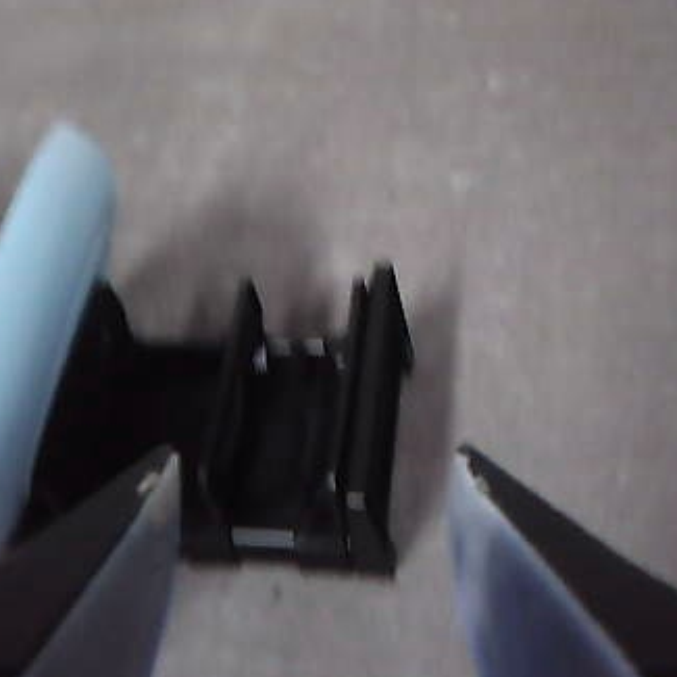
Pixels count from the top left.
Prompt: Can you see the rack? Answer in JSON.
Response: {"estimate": true}

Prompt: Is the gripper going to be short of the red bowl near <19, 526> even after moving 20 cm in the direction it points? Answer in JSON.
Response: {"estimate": null}

